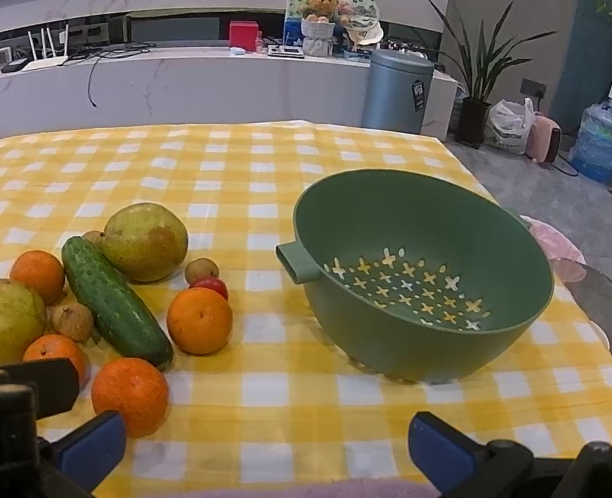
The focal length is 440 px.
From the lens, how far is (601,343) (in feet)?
1.143

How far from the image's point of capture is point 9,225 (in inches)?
15.70

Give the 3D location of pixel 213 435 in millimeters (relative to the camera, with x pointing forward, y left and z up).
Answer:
(242, 54, -109)

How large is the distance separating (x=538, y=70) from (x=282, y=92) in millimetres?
1405

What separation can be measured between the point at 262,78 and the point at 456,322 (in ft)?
5.086

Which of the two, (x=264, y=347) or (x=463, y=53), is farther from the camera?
(x=463, y=53)

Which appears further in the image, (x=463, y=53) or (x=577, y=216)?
(x=463, y=53)

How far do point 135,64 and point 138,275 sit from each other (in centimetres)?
154.6

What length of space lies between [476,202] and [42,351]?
13.82 inches

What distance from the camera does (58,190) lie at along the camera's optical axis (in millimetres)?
467

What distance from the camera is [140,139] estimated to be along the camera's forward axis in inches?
23.49

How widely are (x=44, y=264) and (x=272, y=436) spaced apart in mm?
211

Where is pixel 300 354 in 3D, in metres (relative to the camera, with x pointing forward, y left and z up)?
(0.303, 0.004, -0.073)

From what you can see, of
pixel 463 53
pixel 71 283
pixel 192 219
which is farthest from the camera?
pixel 463 53

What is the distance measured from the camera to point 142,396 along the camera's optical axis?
0.221 metres

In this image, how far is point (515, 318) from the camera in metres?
0.302

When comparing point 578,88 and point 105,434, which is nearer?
point 105,434

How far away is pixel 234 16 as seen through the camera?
5.842 ft

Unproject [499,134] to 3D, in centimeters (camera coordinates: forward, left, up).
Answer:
(195.2, -92.4, 56.6)

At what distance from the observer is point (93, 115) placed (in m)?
1.645

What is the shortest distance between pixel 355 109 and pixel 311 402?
5.509ft

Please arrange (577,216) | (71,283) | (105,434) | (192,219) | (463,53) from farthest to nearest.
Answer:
(463,53) > (577,216) > (192,219) > (71,283) > (105,434)

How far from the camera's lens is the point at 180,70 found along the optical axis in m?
1.615
